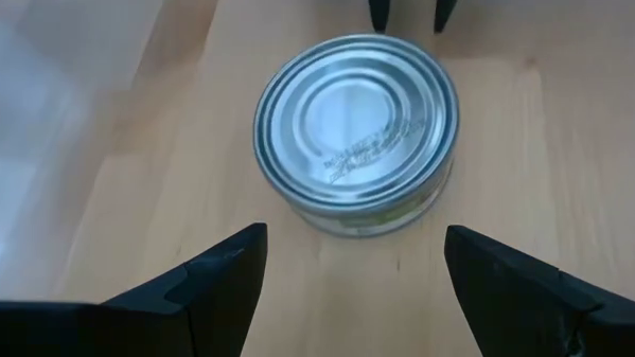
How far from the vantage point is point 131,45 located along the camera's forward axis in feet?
0.781

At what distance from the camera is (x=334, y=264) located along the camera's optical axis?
0.487 ft

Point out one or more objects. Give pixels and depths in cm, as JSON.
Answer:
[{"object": "can", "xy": [355, 126], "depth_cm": 12.9}]

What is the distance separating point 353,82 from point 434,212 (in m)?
0.065

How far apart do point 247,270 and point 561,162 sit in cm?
13.7

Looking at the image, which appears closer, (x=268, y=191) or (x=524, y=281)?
(x=524, y=281)

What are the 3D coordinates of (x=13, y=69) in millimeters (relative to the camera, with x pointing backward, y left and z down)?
(-260, 232, -83)

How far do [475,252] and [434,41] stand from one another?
5.27 inches

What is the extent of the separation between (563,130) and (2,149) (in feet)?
1.073

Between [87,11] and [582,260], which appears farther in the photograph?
[87,11]

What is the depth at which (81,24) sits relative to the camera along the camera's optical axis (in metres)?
0.262

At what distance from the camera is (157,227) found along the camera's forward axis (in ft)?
0.578

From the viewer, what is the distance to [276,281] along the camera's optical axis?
0.151 m

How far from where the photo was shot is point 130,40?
241 millimetres

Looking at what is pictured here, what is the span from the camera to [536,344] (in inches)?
2.50

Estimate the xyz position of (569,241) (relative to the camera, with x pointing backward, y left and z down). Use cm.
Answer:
(-13.1, -9.8, 2.4)

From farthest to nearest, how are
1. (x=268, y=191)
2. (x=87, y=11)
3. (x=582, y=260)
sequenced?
(x=87, y=11)
(x=268, y=191)
(x=582, y=260)

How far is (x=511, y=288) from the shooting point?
0.071 m
